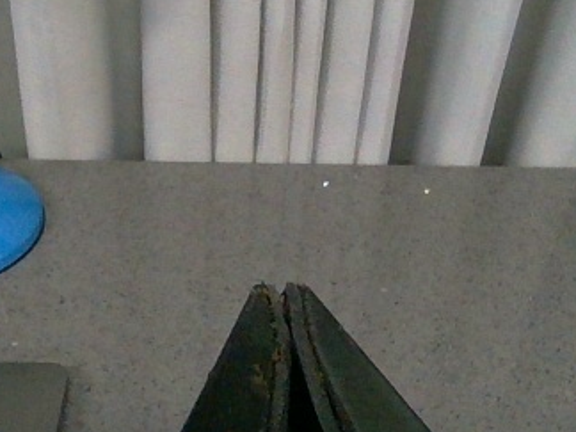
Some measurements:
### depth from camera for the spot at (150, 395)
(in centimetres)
40.9

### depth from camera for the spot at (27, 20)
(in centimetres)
51.9

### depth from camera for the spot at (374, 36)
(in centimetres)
55.6

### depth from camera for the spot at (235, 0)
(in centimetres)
51.9

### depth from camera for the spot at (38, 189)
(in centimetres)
56.2

